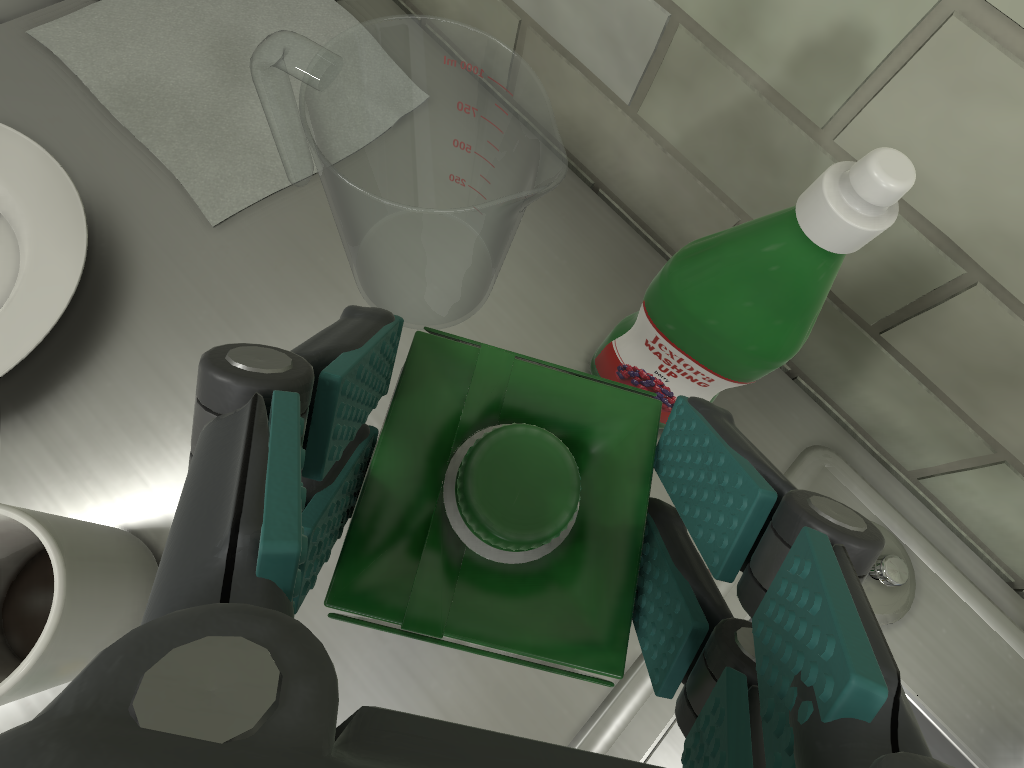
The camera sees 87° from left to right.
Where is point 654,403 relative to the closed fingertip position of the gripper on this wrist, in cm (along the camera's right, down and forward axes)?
(3.6, -1.6, 1.3)

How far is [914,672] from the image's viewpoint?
0.352m

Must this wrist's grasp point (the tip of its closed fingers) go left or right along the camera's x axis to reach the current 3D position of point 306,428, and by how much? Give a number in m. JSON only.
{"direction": "left", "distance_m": 0.037}

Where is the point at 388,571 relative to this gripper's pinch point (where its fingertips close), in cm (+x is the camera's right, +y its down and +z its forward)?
(-2.7, 2.0, -1.1)

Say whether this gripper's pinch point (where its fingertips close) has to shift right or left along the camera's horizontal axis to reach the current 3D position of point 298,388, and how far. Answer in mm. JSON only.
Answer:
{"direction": "left", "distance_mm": 32}

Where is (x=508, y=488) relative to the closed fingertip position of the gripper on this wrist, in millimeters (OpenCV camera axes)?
(-2, 1, -15)

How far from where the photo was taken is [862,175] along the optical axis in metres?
0.183

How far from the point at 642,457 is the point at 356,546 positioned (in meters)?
0.070

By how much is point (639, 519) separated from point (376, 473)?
63 mm

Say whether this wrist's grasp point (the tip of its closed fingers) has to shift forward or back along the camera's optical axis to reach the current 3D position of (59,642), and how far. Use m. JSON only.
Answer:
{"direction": "forward", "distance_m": 0.086}

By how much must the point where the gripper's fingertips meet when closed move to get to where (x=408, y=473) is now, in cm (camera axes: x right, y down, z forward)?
(-2.5, 0.0, -0.4)

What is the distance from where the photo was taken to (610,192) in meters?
0.433

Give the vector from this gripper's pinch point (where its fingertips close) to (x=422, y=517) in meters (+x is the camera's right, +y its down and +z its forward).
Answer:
(-0.021, 0.009, -0.006)

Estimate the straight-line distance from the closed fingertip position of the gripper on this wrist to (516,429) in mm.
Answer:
16

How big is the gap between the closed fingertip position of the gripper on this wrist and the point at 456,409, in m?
0.021

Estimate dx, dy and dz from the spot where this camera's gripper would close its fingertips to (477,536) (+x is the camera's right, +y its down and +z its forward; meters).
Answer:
(-0.008, 0.012, -0.011)

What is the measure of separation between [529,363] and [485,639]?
0.064 meters

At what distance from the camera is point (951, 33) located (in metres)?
0.226

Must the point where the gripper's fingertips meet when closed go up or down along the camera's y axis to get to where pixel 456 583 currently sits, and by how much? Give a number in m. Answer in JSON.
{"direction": "down", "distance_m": 0.023}

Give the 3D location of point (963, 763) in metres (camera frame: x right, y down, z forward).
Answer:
(0.290, 0.244, 0.349)
